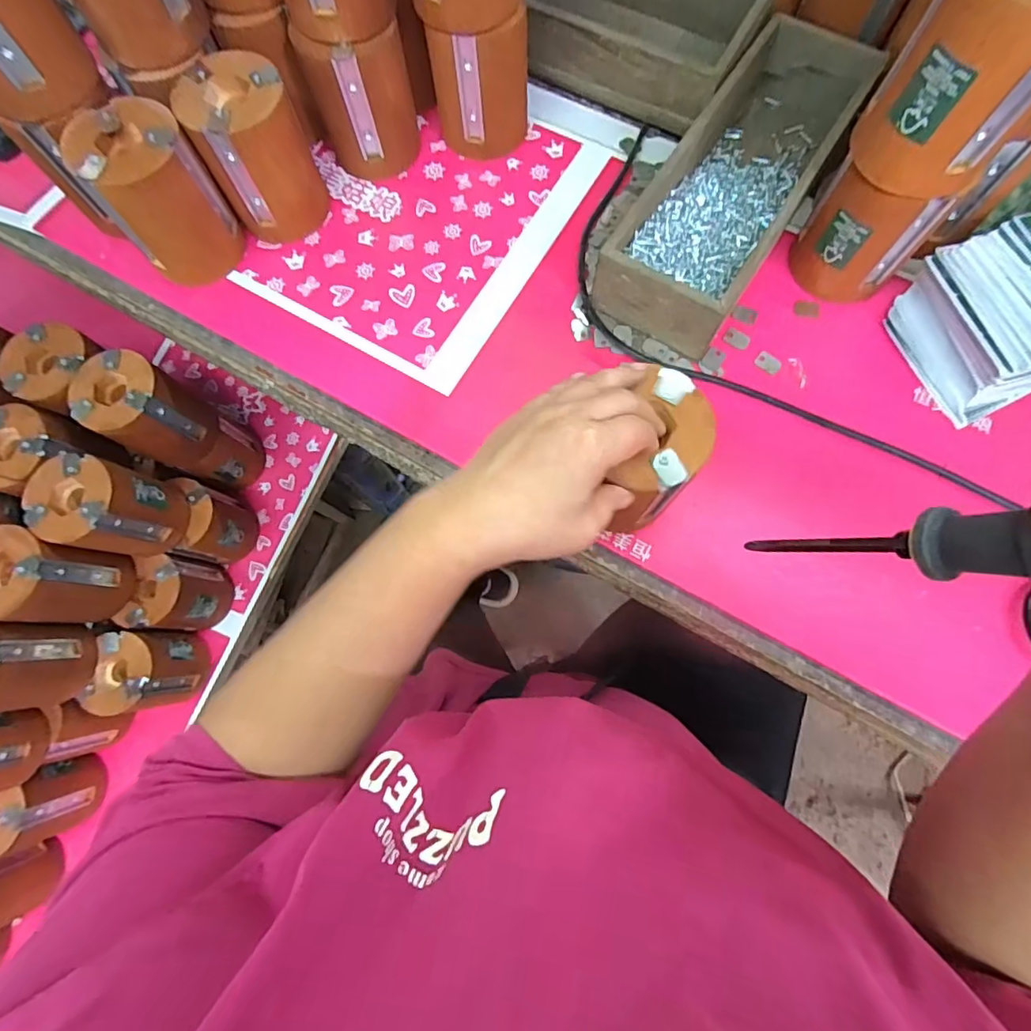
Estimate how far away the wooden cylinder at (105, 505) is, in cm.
49.2
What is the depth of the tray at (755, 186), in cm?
42.3
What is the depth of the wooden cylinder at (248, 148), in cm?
41.9
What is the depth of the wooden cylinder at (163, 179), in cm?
40.8
